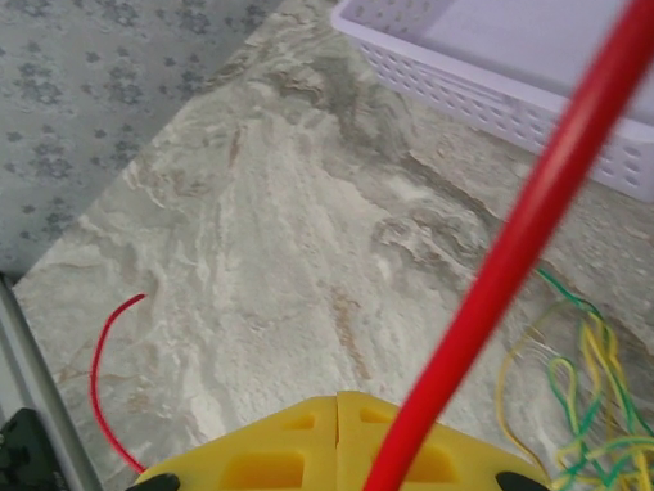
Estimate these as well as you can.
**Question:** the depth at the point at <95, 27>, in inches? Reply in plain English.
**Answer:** The range from the camera to the point at <95, 27> is 20.1 in.

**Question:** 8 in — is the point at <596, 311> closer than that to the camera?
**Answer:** No.

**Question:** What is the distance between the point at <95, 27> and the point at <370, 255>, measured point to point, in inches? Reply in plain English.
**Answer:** Between the point at <95, 27> and the point at <370, 255>, the distance is 15.3 in.

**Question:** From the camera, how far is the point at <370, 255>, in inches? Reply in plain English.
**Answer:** The camera sees the point at <370, 255> at a depth of 14.2 in.

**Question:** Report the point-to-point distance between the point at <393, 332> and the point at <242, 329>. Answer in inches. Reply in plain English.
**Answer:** The point at <393, 332> and the point at <242, 329> sit about 4.7 in from each other.

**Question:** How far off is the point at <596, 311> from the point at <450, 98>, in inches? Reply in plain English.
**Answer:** The point at <450, 98> and the point at <596, 311> sit about 6.6 in from each other.

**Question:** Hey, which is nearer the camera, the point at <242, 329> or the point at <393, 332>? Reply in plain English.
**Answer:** Checking the point at <242, 329> against the point at <393, 332>, the one with less depth is the point at <393, 332>.

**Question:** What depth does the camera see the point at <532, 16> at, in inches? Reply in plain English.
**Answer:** The range from the camera to the point at <532, 16> is 15.4 in.

